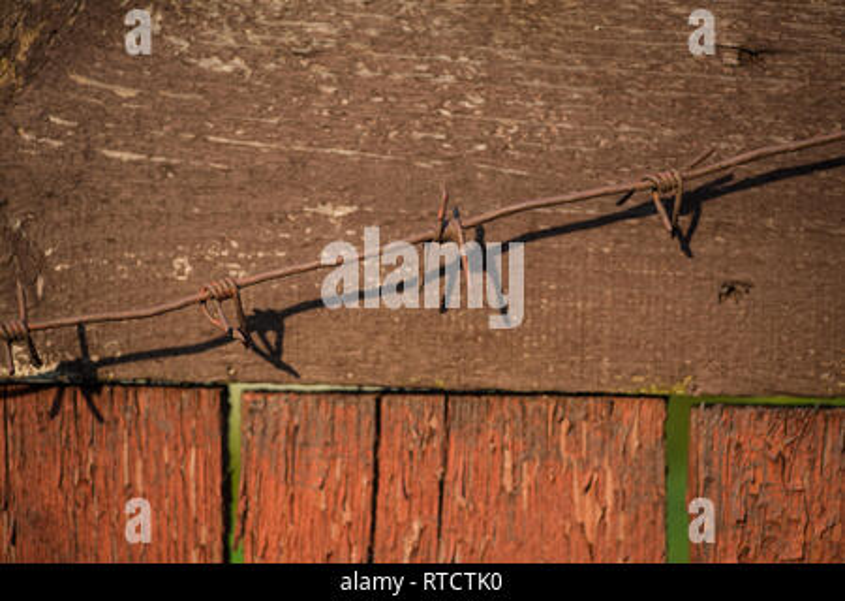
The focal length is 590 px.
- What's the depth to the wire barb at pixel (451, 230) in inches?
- 8.4 inches
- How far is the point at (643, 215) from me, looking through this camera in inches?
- 8.9 inches
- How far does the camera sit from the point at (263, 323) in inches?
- 8.8 inches
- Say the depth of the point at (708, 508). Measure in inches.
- 9.0 inches
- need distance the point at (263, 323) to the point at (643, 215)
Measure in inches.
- 6.0 inches
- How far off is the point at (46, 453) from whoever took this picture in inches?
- 9.0 inches
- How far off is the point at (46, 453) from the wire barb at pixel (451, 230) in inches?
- 7.1 inches
